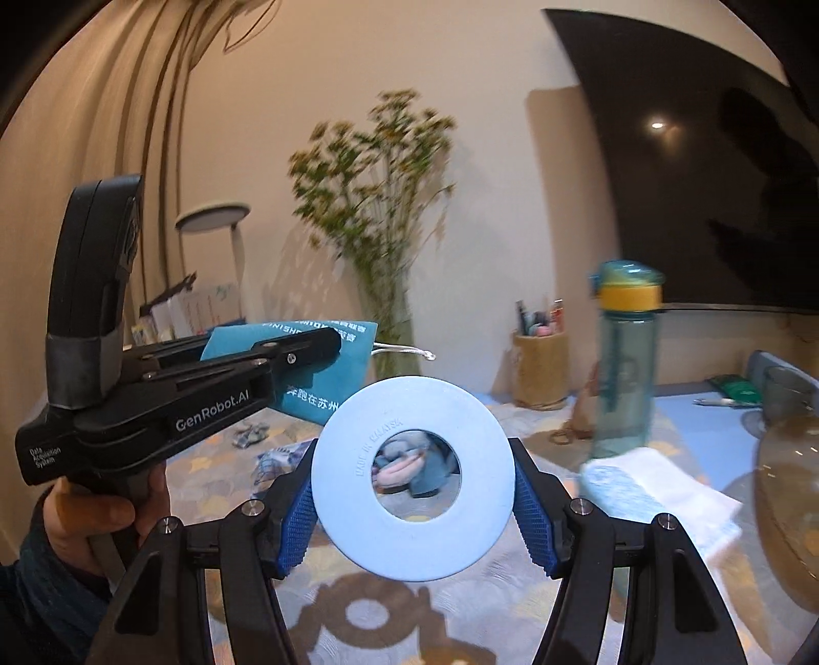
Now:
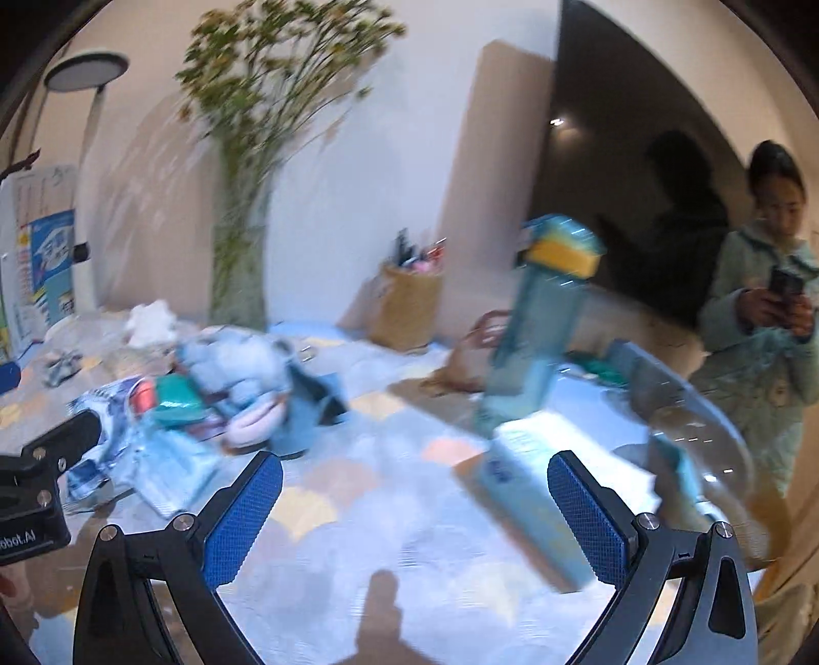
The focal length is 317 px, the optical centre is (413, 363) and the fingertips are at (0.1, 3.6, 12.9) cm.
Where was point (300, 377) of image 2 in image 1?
[431, 436]
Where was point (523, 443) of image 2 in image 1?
[603, 477]
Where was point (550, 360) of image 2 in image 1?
[651, 395]
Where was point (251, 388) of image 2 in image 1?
[400, 446]
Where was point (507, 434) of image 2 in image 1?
[592, 469]
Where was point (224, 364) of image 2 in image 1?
[377, 429]
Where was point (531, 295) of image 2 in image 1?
[620, 338]
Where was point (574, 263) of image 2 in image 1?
[636, 300]
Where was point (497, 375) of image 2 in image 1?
[602, 418]
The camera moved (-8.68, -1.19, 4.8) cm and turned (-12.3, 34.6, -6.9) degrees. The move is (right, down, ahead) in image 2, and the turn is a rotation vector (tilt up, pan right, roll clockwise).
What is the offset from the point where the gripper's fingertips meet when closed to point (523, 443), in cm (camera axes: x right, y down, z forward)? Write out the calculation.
Match in image 1: (603, 477)
Lens distortion: too large to triangulate
Depth ~ 21.6 cm
Right of the camera ~ 8.1 cm
Down from the camera ~ 5.9 cm
Offset = (right, down, depth) - fingertips = (8.1, 5.9, 21.6) - (0.1, 3.6, 12.9) = (8.0, 2.3, 8.7) cm
If I closed now, would that point be between the fingertips? no
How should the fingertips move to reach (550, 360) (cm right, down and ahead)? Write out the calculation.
Match in image 1: (651, 395)
Lens distortion: too large to triangulate
Depth ~ 26.2 cm
Right of the camera ~ 12.2 cm
Down from the camera ~ -0.2 cm
Offset = (right, down, depth) - fingertips = (12.2, -0.2, 26.2) - (0.1, 3.6, 12.9) = (12.1, -3.8, 13.3) cm
If I closed now, would that point be between the fingertips? no
